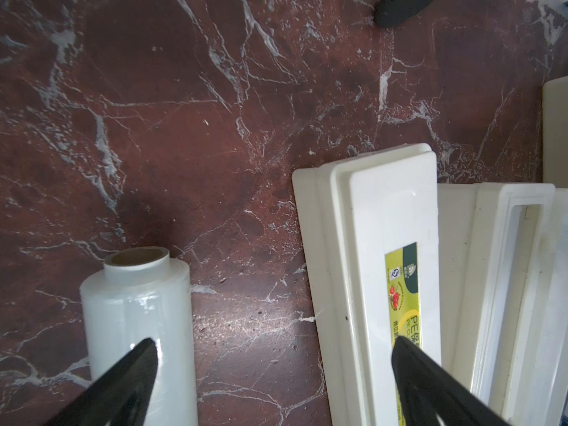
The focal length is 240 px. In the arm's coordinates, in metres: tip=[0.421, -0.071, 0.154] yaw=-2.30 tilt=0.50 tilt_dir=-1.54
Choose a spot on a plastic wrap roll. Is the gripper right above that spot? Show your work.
Plastic wrap roll: at (136, 296)
Where the gripper would land: (220, 252)
Error right in the picture ~ -0.059 m
Error up in the picture ~ -0.003 m
Picture right, in the arm's axes = (cos(yaw), sin(yaw)) = (cos(-2.30), sin(-2.30)) = (-0.666, -0.746)
Picture up, in the arm's axes = (-sin(yaw), cos(yaw)) = (0.746, -0.666)
Move = error right * picture right + error up * picture up = -0.059 * (-0.666, -0.746) + (-0.003) * (0.746, -0.666) = (0.037, 0.046) m
Target = tip + move = (0.421, -0.071) + (0.037, 0.046) = (0.458, -0.025) m
Distance to move = sqrt(0.037**2 + 0.046**2) = 0.059 m
Lined up (within 0.02 m)? 0.059 >= 0.02, so no
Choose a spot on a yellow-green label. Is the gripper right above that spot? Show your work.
Yellow-green label: at (400, 259)
Where the gripper would land: (220, 252)
Error right in the picture ~ 0.114 m
Error up in the picture ~ 0.008 m, after correcting for the viewing angle (in raw pixels, the point is below the landing spot)
Picture right, in the arm's axes = (cos(yaw), sin(yaw)) = (cos(-2.30), sin(-2.30)) = (-0.666, -0.746)
Picture up, in the arm's axes = (-sin(yaw), cos(yaw)) = (0.746, -0.666)
Move = error right * picture right + error up * picture up = 0.114 * (-0.666, -0.746) + 0.008 * (0.746, -0.666) = (-0.070, -0.090) m
Target = tip + move = (0.421, -0.071) + (-0.070, -0.090) = (0.351, -0.161) m
Distance to move = sqrt((-0.070)**2 + (-0.090)**2) = 0.114 m
Lined up (within 0.02 m)? 0.114 >= 0.02, so no
